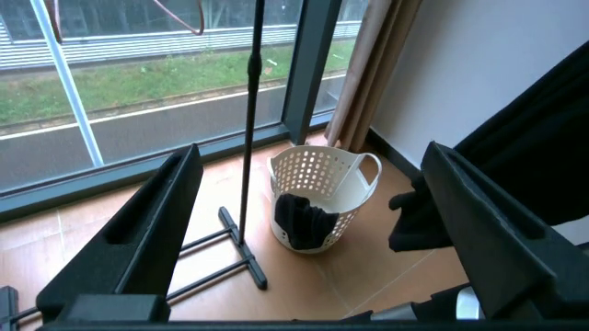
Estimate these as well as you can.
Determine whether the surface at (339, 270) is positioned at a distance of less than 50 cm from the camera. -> No
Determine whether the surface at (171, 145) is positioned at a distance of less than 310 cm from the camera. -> Yes
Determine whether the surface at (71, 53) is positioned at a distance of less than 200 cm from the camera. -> Yes
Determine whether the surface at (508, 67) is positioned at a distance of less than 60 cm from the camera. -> No
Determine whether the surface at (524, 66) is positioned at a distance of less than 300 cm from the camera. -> Yes
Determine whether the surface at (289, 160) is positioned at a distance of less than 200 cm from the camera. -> Yes
